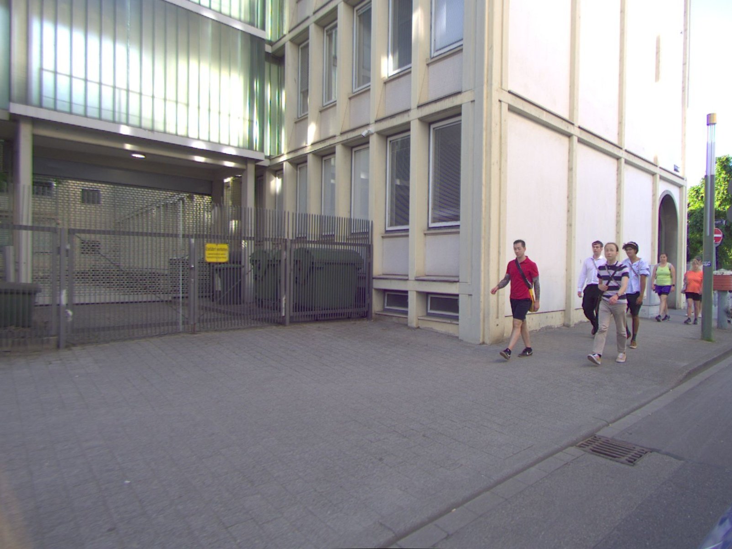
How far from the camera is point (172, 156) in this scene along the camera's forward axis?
1187 cm

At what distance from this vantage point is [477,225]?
7836mm

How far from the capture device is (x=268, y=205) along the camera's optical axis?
14019mm

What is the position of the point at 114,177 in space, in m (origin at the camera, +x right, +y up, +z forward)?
(-7.16, 2.67, 13.33)

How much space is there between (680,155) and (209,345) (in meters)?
15.9

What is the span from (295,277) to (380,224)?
7.92 feet

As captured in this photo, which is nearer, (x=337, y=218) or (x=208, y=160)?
(x=337, y=218)

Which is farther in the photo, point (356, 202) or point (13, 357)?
point (356, 202)

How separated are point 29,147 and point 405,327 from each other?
10.6m

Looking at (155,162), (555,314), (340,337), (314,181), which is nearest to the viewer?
(340,337)

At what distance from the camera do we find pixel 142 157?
44.0 ft

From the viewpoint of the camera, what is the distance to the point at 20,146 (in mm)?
9726

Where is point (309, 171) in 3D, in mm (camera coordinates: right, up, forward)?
(-1478, 2608, 11993)

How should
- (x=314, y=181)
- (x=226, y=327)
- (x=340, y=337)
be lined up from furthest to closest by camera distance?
(x=314, y=181), (x=226, y=327), (x=340, y=337)

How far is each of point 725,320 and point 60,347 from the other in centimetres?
1323

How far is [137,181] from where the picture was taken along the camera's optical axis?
13.7m

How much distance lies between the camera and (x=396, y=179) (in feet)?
39.6

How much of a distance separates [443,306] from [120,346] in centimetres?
545

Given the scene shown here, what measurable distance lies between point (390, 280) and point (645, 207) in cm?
849

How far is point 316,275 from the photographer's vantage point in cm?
907

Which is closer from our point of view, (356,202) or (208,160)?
(356,202)

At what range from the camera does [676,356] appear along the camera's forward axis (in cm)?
715

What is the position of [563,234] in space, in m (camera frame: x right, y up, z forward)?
(4.30, 0.85, 9.65)
